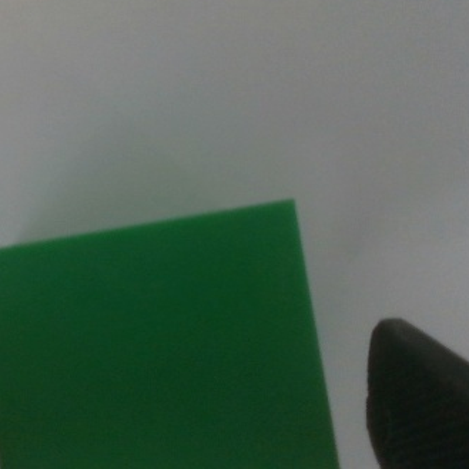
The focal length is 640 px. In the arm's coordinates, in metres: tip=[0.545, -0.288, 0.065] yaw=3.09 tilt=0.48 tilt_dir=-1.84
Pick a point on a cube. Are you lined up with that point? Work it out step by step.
Cube: pixel (150, 341)
Spot straight below the gripper: (184, 370)
Error right in the picture ≈ -0.007 m
Error up in the picture ≈ 0.007 m
Picture right, in the arm's axes = (cos(yaw), sin(yaw)) = (cos(3.09), sin(3.09)) = (-0.999, 0.052)
Picture up, in the arm's axes = (-sin(yaw), cos(yaw)) = (-0.052, -0.999)
Move = error right × picture right + error up × picture up = -0.007 × (-0.999, 0.052) + 0.007 × (-0.052, -0.999) = (0.007, -0.007) m
Goal = tip + move = (0.545, -0.288) + (0.007, -0.007) = (0.552, -0.295) m
Length of the move = √(0.007² + (-0.007)²) = 0.010 m
Lined up (within 0.02 m)? 0.010 < 0.02, so yes
